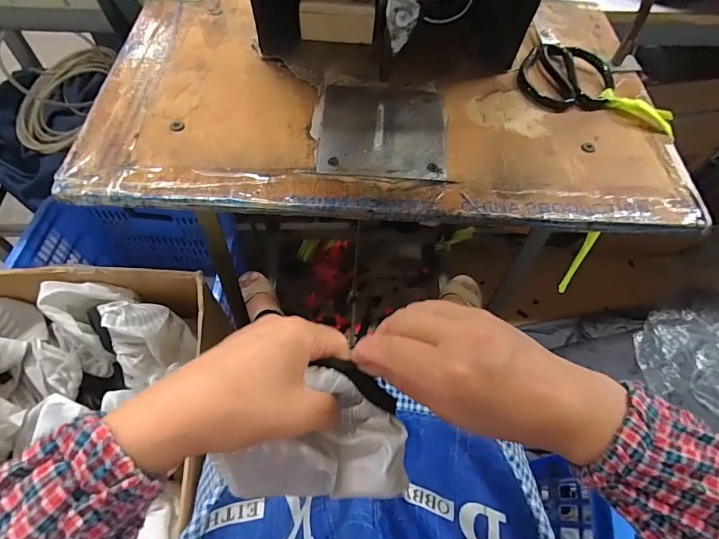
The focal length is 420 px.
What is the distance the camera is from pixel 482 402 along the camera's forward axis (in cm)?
22.2

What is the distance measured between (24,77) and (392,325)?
56.57 inches

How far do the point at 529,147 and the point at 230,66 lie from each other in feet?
1.122

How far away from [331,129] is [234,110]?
106mm

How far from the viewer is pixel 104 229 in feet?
3.293

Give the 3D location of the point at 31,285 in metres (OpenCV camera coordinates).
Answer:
(-0.421, 0.020, 0.538)

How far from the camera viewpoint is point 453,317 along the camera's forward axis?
0.243 m

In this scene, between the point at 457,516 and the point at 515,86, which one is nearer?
the point at 457,516

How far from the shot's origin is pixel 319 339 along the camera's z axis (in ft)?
0.862

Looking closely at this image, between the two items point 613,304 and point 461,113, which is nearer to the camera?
point 461,113

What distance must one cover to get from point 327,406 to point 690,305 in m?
1.315

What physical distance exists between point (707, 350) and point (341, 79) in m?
1.237

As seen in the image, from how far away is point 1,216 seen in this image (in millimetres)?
1209

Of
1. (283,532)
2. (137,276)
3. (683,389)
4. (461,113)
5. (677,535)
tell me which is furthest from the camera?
(683,389)

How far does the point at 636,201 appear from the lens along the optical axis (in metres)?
0.403

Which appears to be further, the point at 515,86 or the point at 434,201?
the point at 515,86

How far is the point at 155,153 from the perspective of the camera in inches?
16.02

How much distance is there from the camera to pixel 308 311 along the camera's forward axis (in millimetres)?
1174

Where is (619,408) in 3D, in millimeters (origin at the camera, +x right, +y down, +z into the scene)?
(149, 79, 239)

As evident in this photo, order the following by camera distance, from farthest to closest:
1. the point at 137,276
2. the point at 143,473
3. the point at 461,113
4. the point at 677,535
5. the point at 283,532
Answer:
the point at 137,276, the point at 461,113, the point at 283,532, the point at 677,535, the point at 143,473

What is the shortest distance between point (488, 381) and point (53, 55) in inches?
64.93

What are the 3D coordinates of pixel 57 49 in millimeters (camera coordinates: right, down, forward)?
(-936, -683, 1303)

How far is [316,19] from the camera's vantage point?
0.485m
